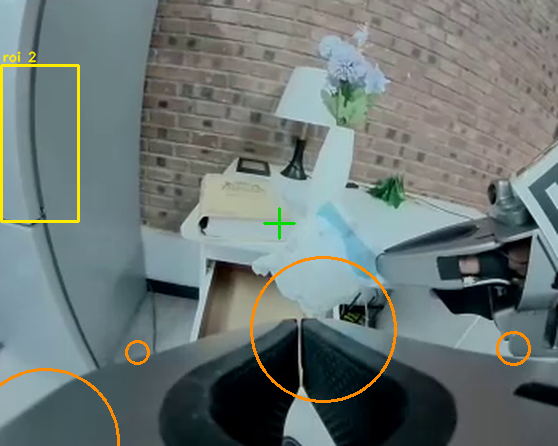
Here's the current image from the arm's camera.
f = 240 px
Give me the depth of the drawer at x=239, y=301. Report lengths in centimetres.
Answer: 58.7 centimeters
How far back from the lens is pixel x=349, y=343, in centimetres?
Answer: 8.5 centimeters
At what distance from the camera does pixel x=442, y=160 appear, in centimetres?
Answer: 96.5 centimeters
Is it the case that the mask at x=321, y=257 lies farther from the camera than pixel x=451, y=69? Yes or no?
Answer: No
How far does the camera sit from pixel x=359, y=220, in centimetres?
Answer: 61.2 centimeters
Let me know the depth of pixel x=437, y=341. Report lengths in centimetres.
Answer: 77.7 centimeters
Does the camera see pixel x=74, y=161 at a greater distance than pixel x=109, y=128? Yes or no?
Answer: No
